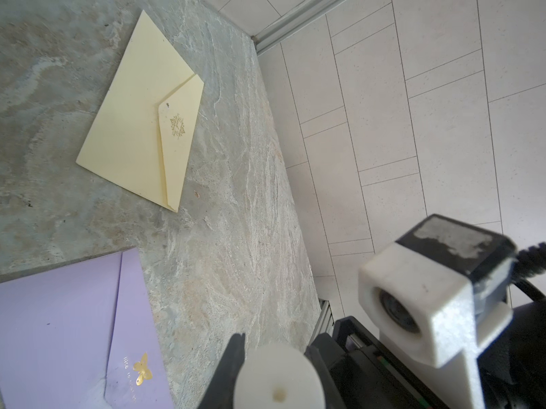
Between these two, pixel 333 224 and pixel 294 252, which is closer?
pixel 294 252

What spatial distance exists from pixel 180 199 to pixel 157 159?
5.2cm

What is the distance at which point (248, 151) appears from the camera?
476 mm

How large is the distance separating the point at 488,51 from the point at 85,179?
69.7cm

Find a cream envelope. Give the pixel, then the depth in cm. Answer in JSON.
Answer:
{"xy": [138, 117], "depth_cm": 26.7}

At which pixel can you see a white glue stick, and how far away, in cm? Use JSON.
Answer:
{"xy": [278, 378], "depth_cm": 5.7}

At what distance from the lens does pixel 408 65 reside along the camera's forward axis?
0.532 meters

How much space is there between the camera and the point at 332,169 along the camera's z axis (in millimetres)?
645

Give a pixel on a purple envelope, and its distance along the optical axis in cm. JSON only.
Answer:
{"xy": [56, 336], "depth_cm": 16.8}

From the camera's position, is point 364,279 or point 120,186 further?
point 120,186

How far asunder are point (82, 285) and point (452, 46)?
71.1 cm

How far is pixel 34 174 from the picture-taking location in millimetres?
180

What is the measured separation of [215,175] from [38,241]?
8.95 inches

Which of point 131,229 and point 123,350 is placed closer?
point 123,350

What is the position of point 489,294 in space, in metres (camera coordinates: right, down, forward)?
(0.071, 0.028, 0.075)

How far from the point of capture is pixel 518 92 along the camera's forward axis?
0.467 meters

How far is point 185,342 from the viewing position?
0.265 m

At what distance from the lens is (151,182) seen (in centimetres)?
26.6

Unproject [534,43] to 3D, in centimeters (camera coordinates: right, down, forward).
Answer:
(47.3, -27.2, 44.9)

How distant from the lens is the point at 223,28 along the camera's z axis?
0.479 metres
